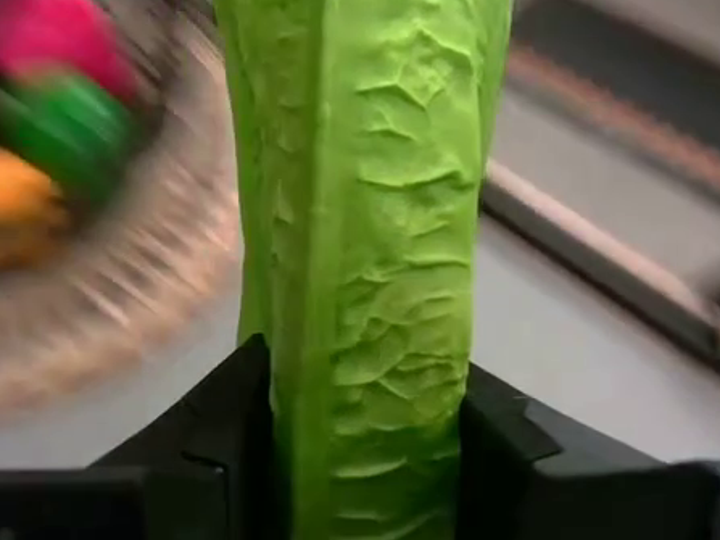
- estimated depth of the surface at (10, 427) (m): 0.253
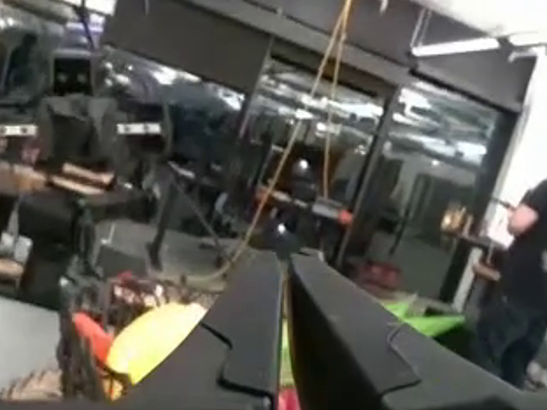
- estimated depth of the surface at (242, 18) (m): 4.562
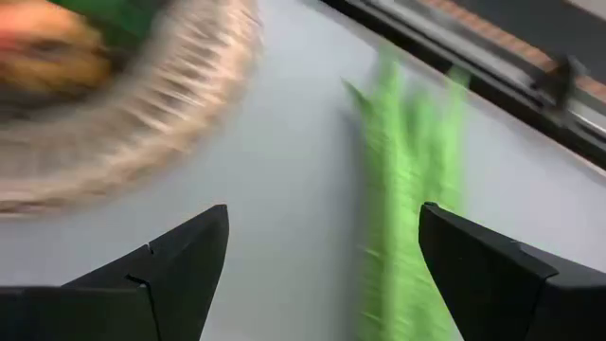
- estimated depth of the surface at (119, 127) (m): 0.267
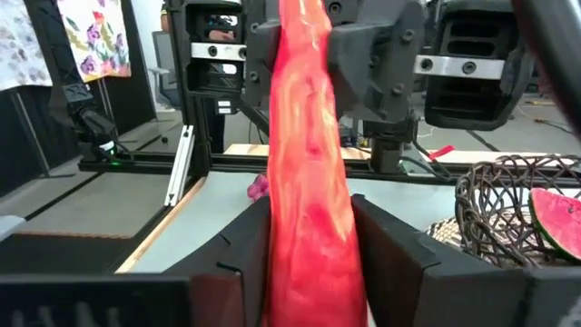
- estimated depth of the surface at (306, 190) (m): 0.087
